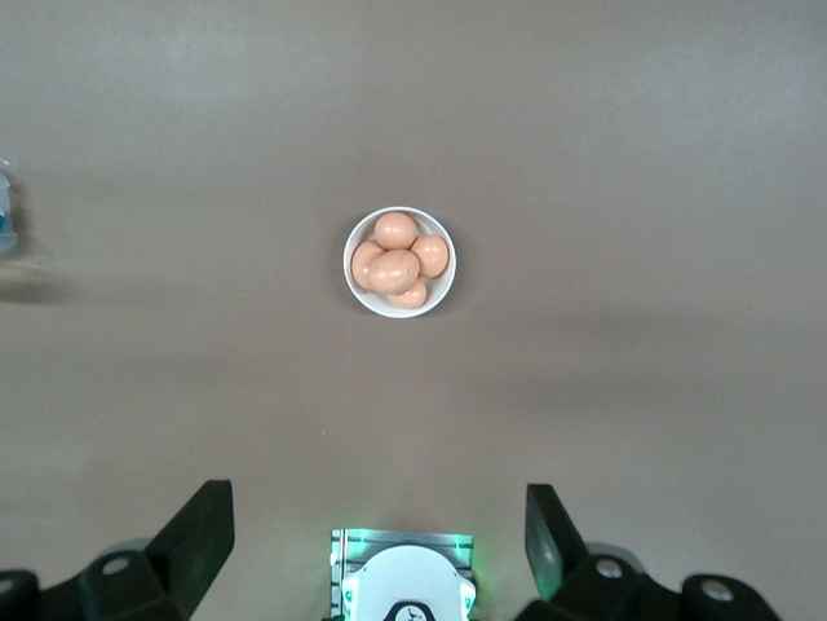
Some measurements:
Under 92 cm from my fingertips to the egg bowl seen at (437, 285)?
yes
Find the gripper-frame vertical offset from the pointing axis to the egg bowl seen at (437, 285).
4.4 cm up
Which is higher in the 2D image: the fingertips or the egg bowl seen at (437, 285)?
the egg bowl seen at (437, 285)
